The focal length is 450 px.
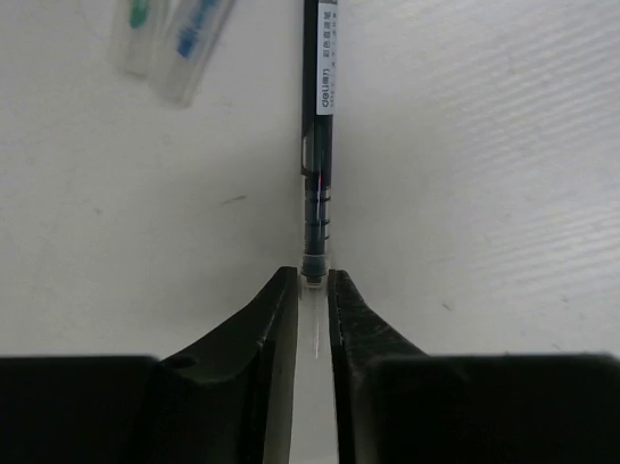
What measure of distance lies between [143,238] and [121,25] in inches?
2.76

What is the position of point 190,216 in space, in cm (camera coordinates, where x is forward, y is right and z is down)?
(15.6, -4.1, -0.5)

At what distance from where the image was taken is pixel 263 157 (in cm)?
14.4

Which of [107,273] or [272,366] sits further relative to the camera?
[107,273]

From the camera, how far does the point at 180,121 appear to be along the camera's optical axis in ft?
0.475

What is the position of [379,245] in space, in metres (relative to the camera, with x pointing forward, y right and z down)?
(0.148, 0.023, 0.004)

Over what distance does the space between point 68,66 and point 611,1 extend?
16.1 cm

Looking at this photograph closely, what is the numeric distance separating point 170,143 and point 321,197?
0.054m

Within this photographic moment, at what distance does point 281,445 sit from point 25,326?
0.141 metres

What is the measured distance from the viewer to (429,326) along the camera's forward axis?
0.508 ft

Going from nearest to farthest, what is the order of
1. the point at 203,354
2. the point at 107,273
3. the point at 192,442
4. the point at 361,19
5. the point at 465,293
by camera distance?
1. the point at 192,442
2. the point at 203,354
3. the point at 361,19
4. the point at 465,293
5. the point at 107,273

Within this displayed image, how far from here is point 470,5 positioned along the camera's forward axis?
11.9cm

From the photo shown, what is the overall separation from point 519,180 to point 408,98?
0.042 m

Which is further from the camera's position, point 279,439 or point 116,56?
point 116,56

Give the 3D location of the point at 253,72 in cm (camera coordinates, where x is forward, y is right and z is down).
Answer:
(13.5, -1.7, -4.8)

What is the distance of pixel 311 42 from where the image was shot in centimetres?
12.5

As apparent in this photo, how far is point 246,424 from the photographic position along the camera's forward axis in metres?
0.061

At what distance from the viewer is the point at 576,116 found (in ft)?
0.404

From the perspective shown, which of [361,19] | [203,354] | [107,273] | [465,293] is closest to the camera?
[203,354]

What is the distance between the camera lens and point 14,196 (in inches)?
6.55

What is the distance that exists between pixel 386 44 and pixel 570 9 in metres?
0.050

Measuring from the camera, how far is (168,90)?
0.466ft
